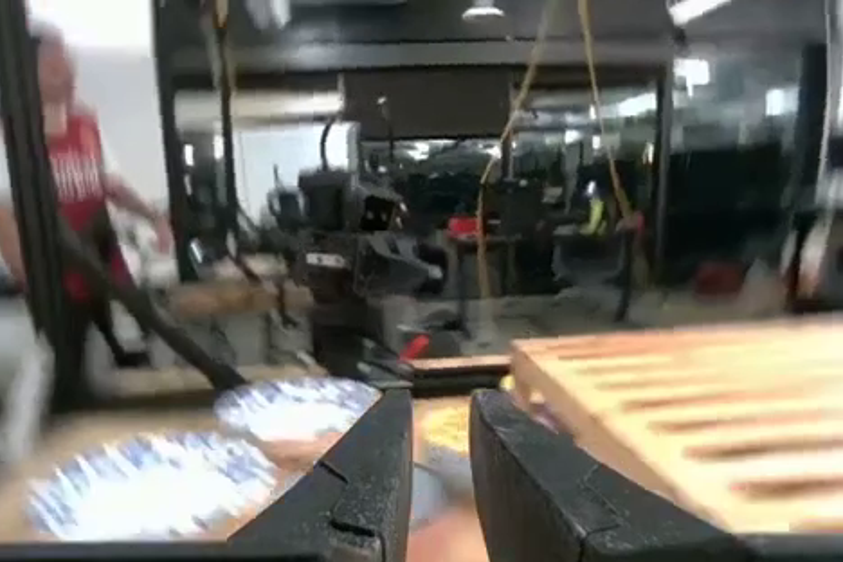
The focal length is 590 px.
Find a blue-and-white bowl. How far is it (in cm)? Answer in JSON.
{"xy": [150, 489], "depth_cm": 53.7}
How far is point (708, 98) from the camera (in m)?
4.53
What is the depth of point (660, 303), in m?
4.87
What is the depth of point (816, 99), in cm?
440.9
